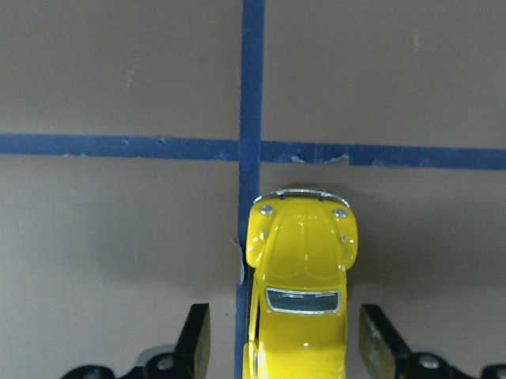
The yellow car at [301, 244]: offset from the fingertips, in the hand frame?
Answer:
Right by 0.7 centimeters; up by 3.6 centimeters; back by 0.6 centimeters
